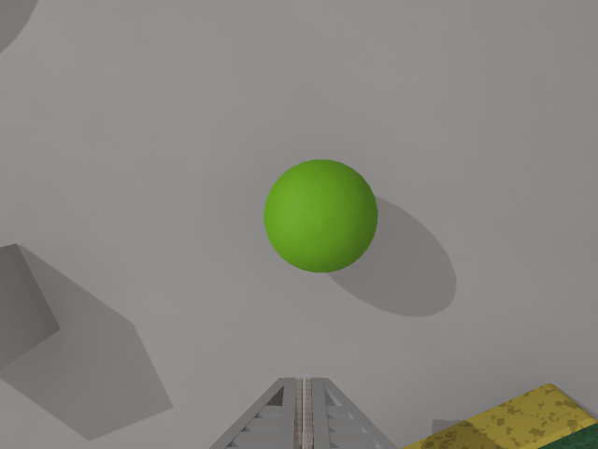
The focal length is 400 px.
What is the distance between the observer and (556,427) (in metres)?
0.147

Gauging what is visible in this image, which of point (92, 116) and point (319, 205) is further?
point (92, 116)

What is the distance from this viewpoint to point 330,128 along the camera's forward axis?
15.6cm

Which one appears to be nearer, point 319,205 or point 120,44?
point 319,205

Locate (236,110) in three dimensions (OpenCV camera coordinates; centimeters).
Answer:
(-2.4, -4.4, 15.5)

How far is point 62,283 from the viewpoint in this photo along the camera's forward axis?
16.3 centimetres

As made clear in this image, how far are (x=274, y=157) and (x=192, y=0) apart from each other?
6.6 cm

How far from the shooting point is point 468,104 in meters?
0.155

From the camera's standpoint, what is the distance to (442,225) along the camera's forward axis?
0.161 m

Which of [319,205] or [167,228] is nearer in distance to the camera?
[319,205]

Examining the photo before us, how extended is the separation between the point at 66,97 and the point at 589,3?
8.00 inches

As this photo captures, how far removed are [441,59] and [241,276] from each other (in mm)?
116

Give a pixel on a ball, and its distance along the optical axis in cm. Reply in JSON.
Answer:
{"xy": [320, 216], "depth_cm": 12.0}

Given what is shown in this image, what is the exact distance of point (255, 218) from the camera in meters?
0.160

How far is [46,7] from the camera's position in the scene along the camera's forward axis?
149mm

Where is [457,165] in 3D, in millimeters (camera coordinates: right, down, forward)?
(63, -24, 158)

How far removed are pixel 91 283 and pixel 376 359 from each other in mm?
123

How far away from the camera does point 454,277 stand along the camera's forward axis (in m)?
0.164
